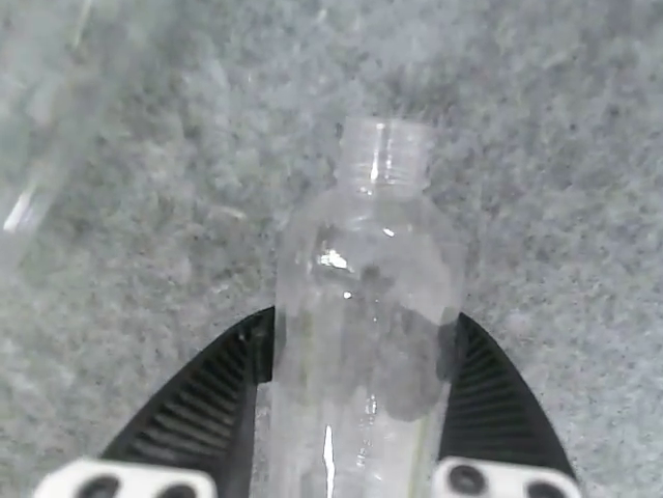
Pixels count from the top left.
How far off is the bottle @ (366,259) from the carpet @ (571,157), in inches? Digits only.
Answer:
2.3
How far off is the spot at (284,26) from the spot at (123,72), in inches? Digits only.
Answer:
1.5
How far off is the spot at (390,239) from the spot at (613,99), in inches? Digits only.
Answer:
2.6
